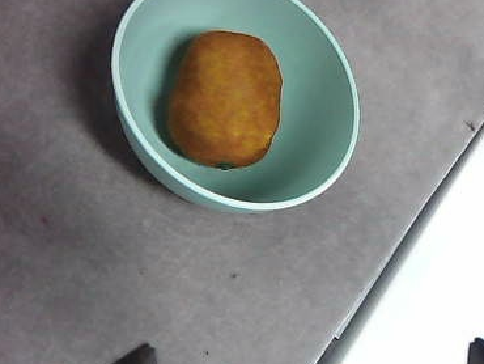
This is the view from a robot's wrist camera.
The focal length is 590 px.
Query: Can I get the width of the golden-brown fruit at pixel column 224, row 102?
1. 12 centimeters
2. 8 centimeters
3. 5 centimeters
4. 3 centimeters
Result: 3
